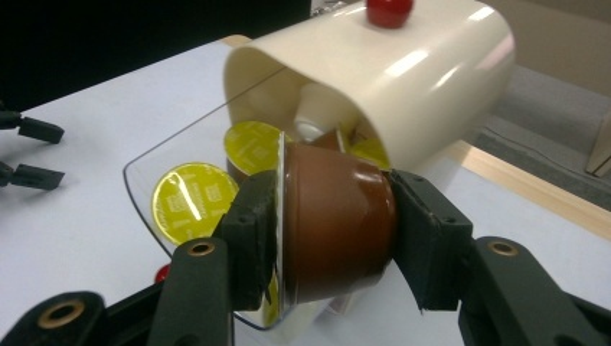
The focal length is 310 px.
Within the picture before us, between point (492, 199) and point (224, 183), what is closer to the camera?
point (224, 183)

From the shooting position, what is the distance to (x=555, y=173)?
1311 mm

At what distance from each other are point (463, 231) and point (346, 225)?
27 mm

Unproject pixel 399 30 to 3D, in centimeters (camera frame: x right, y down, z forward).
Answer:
(5.2, -7.7, 17.0)

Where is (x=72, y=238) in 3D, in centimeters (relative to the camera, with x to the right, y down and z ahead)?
(-23.2, 6.6, 31.1)

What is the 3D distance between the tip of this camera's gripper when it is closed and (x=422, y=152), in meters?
0.064

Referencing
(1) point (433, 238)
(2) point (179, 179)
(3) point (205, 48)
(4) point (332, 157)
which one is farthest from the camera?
(3) point (205, 48)

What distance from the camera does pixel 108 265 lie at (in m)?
0.293

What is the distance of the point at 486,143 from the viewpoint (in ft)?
4.653

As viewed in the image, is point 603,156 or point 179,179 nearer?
point 179,179

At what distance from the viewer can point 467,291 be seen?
7.0 cm

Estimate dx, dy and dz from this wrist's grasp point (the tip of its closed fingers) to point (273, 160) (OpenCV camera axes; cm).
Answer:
(-2.9, -1.4, 8.9)

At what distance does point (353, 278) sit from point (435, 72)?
11.9cm

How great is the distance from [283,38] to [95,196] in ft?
1.010

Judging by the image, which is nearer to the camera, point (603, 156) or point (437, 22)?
point (437, 22)

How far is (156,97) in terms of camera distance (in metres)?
0.480

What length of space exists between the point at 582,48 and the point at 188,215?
6.884 ft

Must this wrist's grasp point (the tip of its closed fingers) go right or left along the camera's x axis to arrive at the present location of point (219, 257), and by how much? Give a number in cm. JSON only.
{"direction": "left", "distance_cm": 2.7}

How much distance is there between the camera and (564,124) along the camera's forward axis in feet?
5.087

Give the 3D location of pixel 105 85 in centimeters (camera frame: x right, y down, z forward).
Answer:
(-31.5, -13.8, 49.3)

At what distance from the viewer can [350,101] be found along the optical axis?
0.127m

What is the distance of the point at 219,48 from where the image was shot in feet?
1.949

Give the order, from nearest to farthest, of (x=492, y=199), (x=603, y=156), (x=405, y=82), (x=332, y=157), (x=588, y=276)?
1. (x=332, y=157)
2. (x=405, y=82)
3. (x=588, y=276)
4. (x=492, y=199)
5. (x=603, y=156)

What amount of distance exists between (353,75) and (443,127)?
2.32 inches

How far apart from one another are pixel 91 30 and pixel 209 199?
1.759 ft

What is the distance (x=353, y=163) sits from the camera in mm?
95

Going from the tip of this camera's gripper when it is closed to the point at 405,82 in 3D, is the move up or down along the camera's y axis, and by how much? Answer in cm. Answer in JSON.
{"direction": "up", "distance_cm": 4.8}
